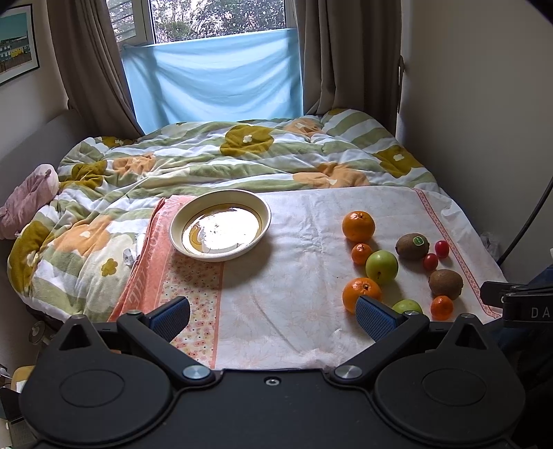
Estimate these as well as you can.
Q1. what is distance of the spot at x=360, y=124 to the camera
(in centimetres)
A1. Maybe 116.5 centimetres.

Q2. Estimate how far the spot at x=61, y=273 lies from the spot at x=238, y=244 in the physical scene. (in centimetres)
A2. They're about 67.7 centimetres apart.

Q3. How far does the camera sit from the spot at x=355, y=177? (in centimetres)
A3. About 90.4 centimetres.

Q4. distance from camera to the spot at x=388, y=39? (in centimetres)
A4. About 105.5 centimetres from the camera.

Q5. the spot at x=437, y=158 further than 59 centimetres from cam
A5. yes

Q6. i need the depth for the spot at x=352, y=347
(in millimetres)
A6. 321 millimetres or so.

